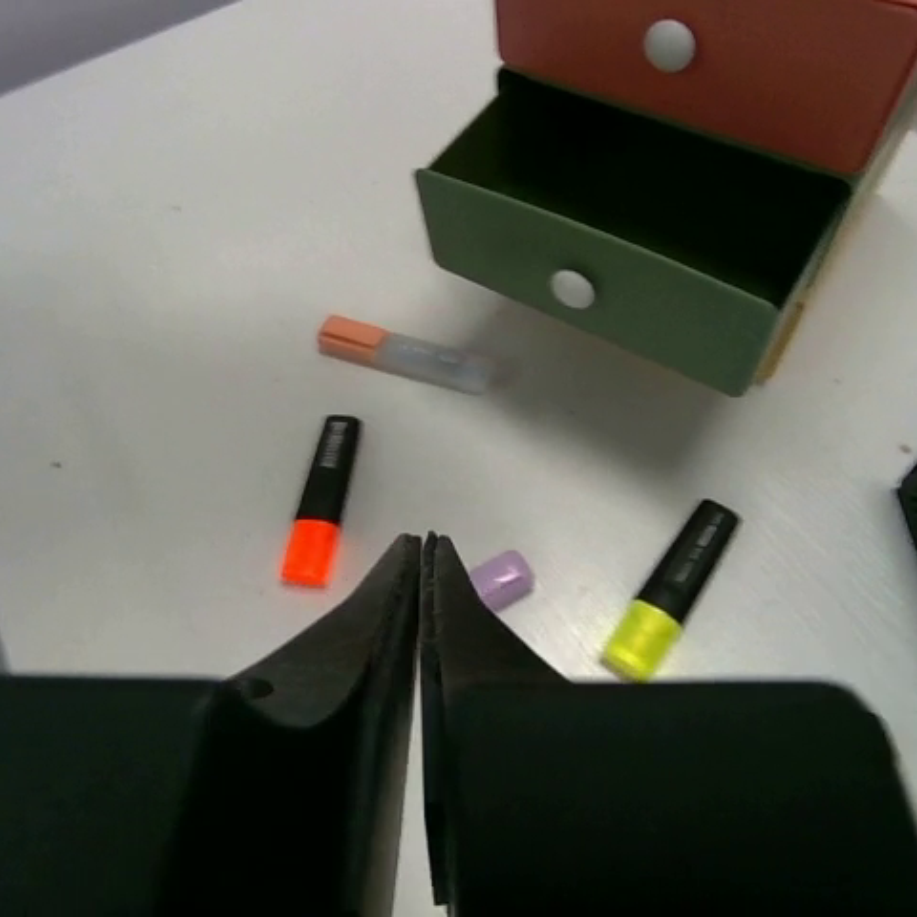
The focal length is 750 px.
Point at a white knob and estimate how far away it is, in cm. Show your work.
Position in the image: (669, 39)
Edges: (644, 45), (694, 45)
Apparent size = 694 - 644 = 50 px
Real size ~ 2.1 cm
Distance = focal length * real size / apparent size = 750 * 2.1 / 50 = 31.5 cm
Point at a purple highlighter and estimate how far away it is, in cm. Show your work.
Position in the image: (503, 581)
Edges: (490, 560), (516, 600)
Apparent size = sqrt((516 - 490)**2 + (600 - 560)**2) = 48 px
Real size ~ 2.4 cm
Distance = focal length * real size / apparent size = 750 * 2.4 / 48 = 37.5 cm
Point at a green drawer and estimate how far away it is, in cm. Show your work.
Position in the image: (690, 237)
Edges: (455, 141), (797, 292)
Apparent size = sqrt((797 - 455)**2 + (292 - 141)**2) = 374 px
Real size ~ 19.1 cm
Distance = focal length * real size / apparent size = 750 * 19.1 / 374 = 38.3 cm
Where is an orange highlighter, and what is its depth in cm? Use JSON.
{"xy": [321, 507], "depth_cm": 41.4}
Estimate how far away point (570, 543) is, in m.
0.407
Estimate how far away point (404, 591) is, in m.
0.113
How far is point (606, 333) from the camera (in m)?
0.374
